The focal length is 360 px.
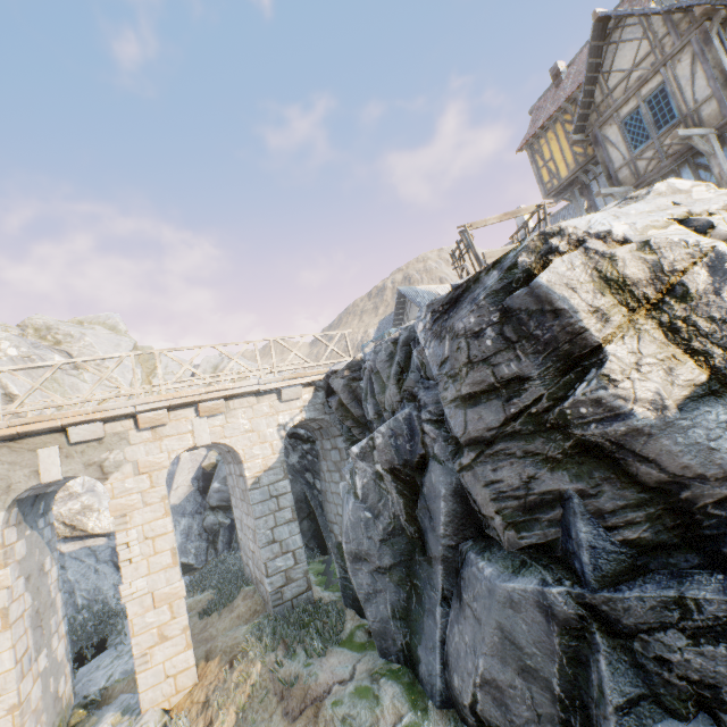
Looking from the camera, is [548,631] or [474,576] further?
[474,576]

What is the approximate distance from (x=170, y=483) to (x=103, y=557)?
4.55 metres

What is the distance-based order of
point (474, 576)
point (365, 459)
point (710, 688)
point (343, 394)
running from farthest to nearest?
1. point (343, 394)
2. point (365, 459)
3. point (474, 576)
4. point (710, 688)

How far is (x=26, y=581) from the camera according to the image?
8258 millimetres

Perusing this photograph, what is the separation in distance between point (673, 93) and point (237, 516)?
1966cm

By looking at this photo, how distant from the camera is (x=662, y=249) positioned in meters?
4.25

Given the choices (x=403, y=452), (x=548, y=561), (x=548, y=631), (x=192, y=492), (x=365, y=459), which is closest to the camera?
(x=548, y=631)

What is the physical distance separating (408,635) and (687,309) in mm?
7155

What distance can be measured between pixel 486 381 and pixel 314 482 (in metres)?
10.1

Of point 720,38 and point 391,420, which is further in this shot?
point 720,38

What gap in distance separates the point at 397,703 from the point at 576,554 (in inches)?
173

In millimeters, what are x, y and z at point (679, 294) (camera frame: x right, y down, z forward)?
(3614, -785, 4152)

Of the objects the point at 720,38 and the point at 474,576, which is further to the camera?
the point at 720,38

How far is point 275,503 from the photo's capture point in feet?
32.8

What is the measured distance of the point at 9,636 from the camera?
282 inches

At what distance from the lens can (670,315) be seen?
13.8ft

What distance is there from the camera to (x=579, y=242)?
4.77 m

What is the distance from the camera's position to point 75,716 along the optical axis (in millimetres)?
9383

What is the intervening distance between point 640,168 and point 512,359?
12859 mm

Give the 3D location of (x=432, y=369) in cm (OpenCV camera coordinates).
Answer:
(125, 11, 659)

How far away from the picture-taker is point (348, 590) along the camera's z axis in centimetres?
953

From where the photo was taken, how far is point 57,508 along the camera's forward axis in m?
18.9

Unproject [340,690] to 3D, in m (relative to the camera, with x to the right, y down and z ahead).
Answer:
(-0.43, 6.06, 6.75)
